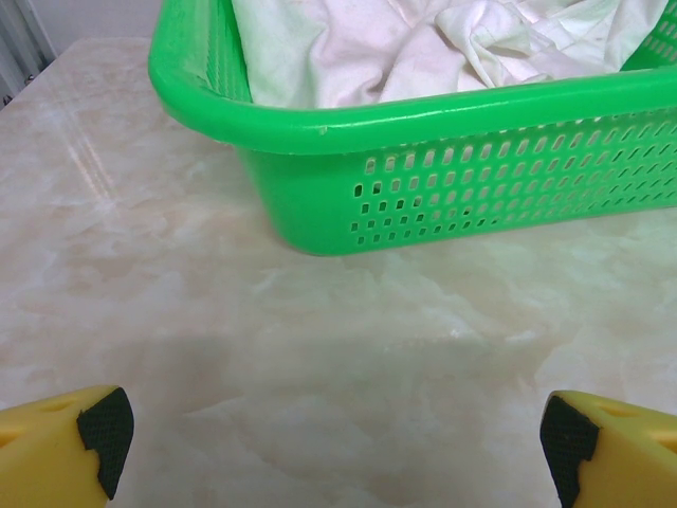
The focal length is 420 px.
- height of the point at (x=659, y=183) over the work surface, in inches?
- It's 1.2 inches up.
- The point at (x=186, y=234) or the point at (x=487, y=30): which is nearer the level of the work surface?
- The point at (x=186, y=234) is lower.
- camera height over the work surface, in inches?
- It's 6.3 inches up.
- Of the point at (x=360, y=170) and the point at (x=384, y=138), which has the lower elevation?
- It's the point at (x=360, y=170).
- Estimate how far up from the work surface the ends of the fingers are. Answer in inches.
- The tips are 2.6 inches up.
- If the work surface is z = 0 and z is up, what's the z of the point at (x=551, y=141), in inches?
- Its height is 2.7 inches.
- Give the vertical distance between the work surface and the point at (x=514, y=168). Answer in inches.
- Its height is 2.2 inches.
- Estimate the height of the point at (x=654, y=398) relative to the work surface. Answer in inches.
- It's 0.0 inches up.
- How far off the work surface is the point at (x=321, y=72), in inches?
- It's 2.1 inches up.
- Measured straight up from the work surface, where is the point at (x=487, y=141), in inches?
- It's 2.9 inches up.
